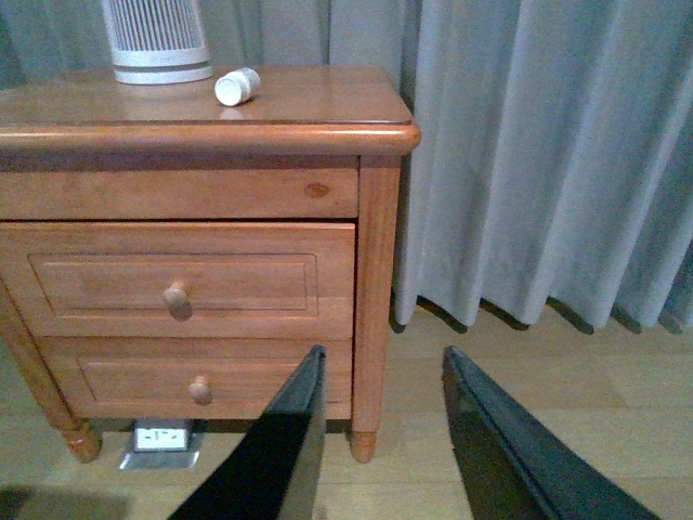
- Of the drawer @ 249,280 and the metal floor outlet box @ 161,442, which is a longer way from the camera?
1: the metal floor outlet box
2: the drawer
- 1
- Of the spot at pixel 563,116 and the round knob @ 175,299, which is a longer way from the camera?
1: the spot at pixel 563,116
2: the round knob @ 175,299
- 1
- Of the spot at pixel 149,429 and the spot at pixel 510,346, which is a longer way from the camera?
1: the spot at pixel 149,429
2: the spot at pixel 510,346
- 2
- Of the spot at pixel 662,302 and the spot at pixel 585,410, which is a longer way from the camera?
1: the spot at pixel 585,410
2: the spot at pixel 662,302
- 2
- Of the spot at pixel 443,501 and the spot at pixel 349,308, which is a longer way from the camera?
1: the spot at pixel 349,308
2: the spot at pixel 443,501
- 2
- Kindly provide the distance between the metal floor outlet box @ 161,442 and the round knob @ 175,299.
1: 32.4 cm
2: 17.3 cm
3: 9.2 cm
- 1
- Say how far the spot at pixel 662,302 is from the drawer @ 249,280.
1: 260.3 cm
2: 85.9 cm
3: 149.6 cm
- 2
